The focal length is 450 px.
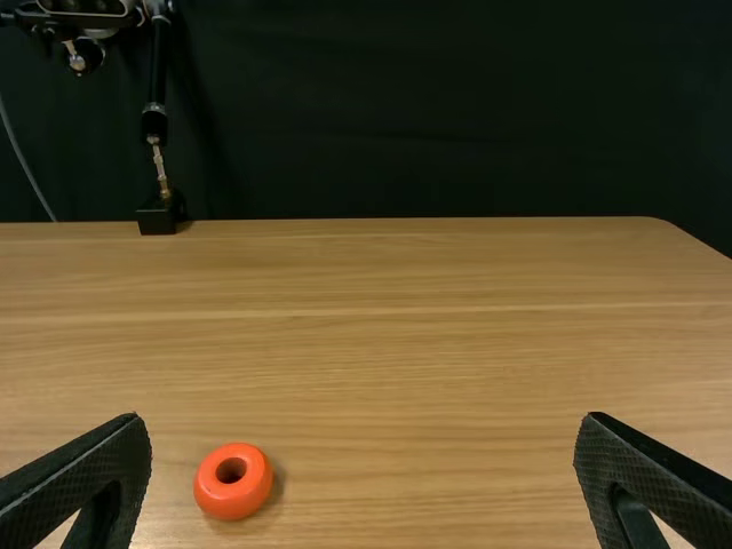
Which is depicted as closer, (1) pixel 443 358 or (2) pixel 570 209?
(1) pixel 443 358

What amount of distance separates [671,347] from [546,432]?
0.17 metres

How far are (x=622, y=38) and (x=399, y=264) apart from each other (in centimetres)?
44.7

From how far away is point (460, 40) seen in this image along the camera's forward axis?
60.0 centimetres

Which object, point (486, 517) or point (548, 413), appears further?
point (548, 413)

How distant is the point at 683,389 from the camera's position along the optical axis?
334mm

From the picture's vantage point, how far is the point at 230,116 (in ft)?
2.14

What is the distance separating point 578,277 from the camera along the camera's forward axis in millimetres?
484

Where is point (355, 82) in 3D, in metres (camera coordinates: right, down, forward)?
(-0.005, -0.275, 0.628)

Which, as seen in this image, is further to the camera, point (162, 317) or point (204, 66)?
point (204, 66)

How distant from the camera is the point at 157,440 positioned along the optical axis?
29.2 centimetres

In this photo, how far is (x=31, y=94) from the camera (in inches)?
25.31

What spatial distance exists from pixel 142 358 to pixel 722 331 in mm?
511

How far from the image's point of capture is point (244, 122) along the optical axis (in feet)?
2.16

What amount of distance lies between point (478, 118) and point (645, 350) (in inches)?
15.93

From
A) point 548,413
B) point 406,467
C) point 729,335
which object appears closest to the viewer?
point 406,467

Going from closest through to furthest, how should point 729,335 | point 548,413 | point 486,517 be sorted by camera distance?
point 486,517 → point 548,413 → point 729,335

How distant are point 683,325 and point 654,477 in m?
0.42

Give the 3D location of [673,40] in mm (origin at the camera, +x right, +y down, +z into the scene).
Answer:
(425, -319, 593)

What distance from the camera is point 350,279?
0.48m

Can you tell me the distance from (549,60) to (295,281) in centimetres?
46.9

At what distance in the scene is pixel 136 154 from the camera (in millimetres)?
679

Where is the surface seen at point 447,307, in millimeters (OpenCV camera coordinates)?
(86, 30, 432)
